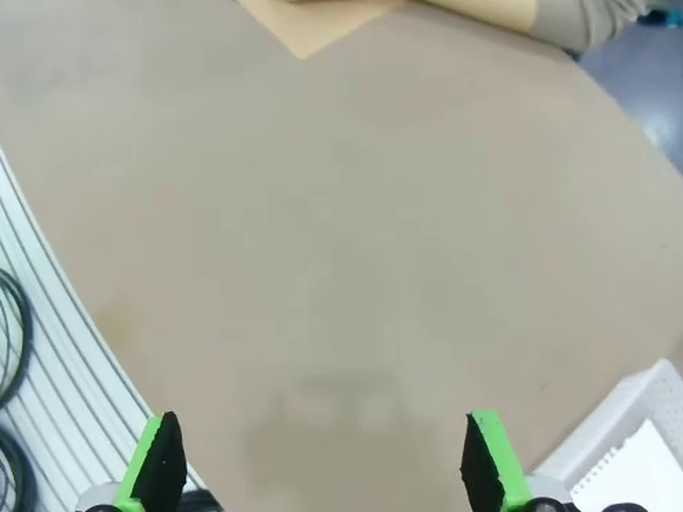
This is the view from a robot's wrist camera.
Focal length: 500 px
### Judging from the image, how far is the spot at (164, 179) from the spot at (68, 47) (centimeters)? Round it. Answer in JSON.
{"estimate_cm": 26}

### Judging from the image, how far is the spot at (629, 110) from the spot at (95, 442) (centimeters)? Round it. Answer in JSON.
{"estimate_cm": 183}

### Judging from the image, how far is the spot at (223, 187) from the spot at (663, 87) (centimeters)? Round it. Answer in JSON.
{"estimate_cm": 184}

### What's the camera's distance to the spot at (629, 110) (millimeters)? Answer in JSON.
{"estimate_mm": 1541}

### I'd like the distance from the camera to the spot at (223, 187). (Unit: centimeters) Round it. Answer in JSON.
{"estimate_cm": 48}

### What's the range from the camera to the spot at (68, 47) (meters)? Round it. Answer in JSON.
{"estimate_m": 0.54}

